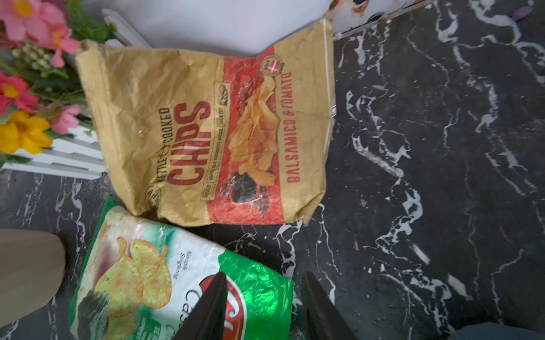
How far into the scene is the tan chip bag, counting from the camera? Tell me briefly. The tan chip bag sits about 262 mm away.
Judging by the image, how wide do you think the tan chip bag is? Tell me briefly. About 237 mm, judging by the image.
